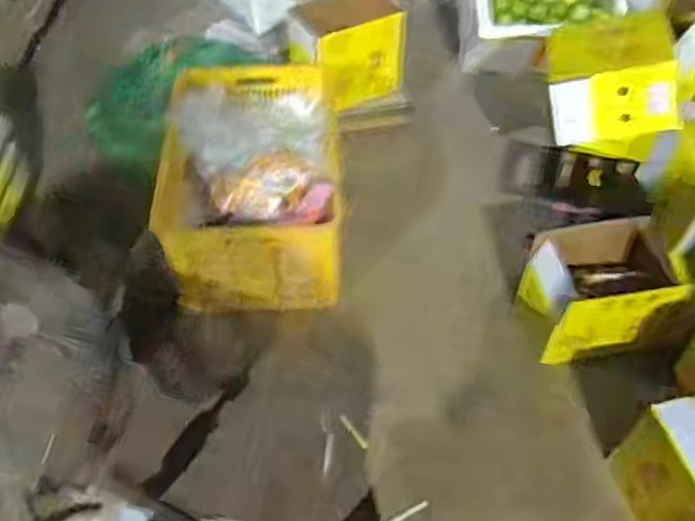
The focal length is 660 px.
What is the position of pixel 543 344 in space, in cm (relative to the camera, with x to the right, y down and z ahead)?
(45.6, 19.7, 154.2)

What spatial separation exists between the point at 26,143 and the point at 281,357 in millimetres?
1149

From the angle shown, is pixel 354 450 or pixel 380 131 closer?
pixel 354 450

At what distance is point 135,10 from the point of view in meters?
2.650

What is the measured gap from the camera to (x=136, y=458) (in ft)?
4.606

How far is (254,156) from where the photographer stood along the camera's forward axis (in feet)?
5.074

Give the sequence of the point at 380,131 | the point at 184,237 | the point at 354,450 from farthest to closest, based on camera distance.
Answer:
the point at 380,131 → the point at 184,237 → the point at 354,450

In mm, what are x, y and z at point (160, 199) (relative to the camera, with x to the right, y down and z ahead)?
(-436, -142, 1525)

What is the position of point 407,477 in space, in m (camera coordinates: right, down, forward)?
(0.134, 0.488, 1.480)

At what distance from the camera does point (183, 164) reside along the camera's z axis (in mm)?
1581

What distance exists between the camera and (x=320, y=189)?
155.8cm

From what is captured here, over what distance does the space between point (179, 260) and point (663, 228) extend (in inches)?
46.11

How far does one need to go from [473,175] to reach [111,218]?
1021 millimetres

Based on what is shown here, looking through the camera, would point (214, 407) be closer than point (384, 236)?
Yes

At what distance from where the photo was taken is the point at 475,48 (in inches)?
82.64

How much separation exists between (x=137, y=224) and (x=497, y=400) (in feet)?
3.332

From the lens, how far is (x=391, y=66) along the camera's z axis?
191.8 centimetres

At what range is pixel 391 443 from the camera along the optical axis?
150.8 centimetres

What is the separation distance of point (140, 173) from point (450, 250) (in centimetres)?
83.3

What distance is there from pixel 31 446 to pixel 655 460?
1.270m

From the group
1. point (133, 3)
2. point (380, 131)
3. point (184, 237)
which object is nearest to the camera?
point (184, 237)

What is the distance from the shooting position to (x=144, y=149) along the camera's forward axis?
1.769m

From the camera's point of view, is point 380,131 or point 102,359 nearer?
point 102,359
